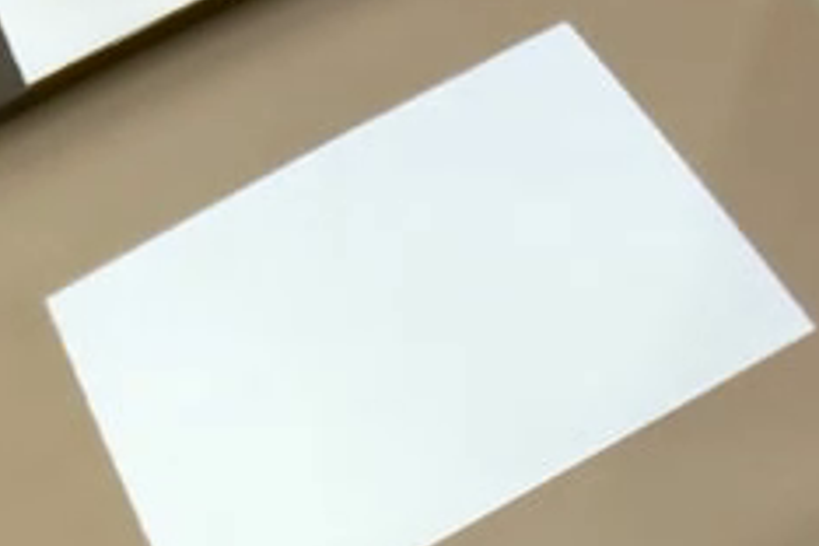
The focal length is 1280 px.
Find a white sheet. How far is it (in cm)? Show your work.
Location: (484, 285)
Opposite edges: (126, 484), (689, 171)
Size in the image = √((689 − 126)² + (484 − 171)²) = 644 px
Real size ≈ 25.8 cm
Distance from the camera = focal length × real size / size in the image = 1280 × 25.8 / 644 = 51.3 cm
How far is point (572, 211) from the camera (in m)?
0.500
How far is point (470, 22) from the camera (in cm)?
54.7
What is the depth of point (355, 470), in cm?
48.1
